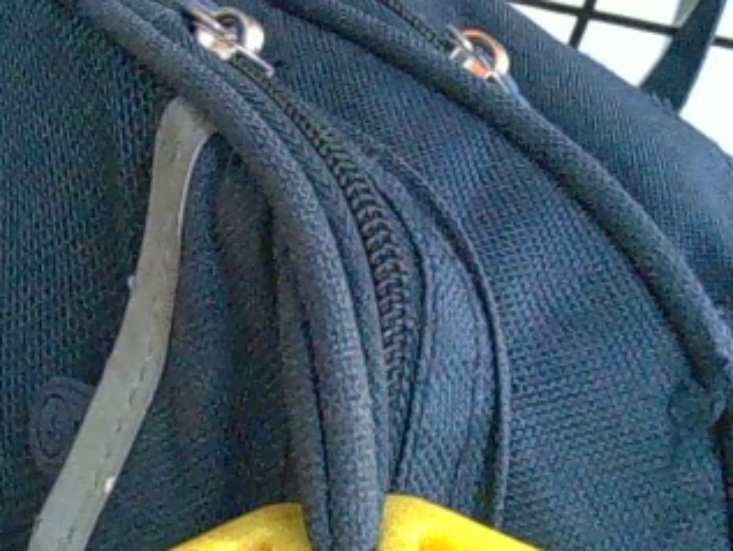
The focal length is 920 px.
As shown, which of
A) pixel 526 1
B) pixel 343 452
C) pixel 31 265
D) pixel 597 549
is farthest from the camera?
pixel 526 1

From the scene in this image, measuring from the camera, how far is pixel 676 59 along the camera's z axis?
11.26 inches

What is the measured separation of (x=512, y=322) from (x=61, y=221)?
0.075 m

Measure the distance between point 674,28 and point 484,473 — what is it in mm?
222

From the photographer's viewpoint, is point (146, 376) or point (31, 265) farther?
point (31, 265)

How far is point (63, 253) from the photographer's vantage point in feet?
0.473

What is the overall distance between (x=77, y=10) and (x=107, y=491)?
0.074m

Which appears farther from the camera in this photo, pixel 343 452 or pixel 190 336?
pixel 190 336

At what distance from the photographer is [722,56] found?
283 millimetres

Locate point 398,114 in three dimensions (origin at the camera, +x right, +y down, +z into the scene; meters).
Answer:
(0.005, -0.024, 0.134)

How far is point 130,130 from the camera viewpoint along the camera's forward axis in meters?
0.135

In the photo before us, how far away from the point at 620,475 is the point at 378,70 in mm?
68

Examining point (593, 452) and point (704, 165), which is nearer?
point (593, 452)

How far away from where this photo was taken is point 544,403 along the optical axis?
115mm

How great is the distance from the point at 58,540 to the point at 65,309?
0.035m

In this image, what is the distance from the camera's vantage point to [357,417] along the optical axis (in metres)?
0.088

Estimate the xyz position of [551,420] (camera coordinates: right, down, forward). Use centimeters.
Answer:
(2.3, 1.8, 11.4)

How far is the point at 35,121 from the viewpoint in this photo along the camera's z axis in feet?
0.485

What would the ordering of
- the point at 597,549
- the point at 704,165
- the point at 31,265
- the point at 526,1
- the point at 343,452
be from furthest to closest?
the point at 526,1 > the point at 704,165 > the point at 31,265 > the point at 597,549 > the point at 343,452

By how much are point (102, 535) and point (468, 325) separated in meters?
0.058

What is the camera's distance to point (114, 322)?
0.139 m

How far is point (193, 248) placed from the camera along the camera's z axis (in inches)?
4.72

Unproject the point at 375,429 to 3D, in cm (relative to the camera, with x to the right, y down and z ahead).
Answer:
(0.1, 1.5, 9.1)
